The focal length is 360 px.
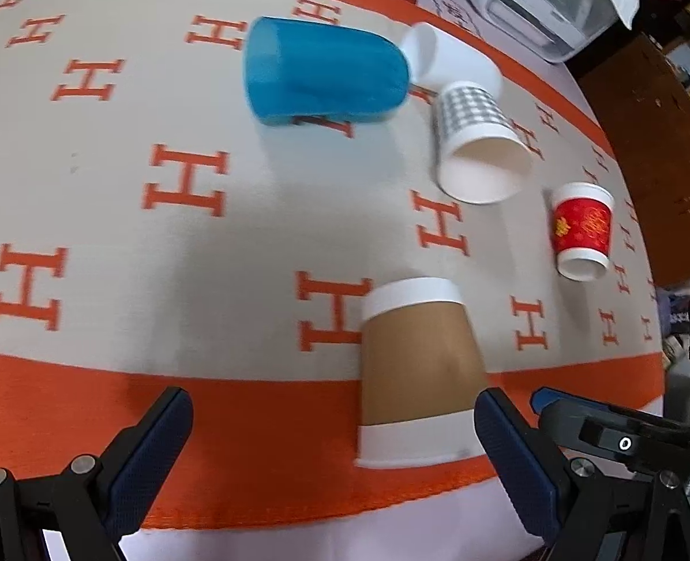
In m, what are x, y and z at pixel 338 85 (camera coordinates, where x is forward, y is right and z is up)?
(0.196, -0.003, 0.121)

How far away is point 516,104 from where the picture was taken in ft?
1.243

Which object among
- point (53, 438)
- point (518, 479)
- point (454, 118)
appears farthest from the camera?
point (454, 118)

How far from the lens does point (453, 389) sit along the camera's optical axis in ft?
0.470

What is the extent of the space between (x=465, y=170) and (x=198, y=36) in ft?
0.766

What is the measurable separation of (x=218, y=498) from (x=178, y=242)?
0.132 m

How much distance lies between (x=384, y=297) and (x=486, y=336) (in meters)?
0.112

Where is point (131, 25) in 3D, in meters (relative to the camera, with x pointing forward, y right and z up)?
(0.190, -0.167, 0.208)

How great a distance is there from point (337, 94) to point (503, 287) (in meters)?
0.187

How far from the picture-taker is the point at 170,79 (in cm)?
19.2

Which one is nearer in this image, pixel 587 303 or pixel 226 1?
pixel 226 1

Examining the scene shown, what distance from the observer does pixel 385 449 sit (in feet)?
0.471

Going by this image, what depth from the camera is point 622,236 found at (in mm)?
429

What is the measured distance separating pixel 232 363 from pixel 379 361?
2.81 inches

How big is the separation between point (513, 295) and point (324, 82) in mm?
210

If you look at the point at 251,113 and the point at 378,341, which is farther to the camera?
the point at 251,113

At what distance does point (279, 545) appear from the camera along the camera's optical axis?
0.144 metres

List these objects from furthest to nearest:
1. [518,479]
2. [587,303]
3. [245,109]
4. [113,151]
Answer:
[587,303] > [245,109] > [113,151] > [518,479]

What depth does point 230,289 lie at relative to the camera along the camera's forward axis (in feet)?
0.573

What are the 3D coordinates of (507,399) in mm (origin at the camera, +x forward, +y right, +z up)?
(98, 51, -36)

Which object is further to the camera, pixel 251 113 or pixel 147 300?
pixel 251 113

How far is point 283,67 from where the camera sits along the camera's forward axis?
0.551 ft

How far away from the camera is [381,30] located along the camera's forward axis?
1.001 feet
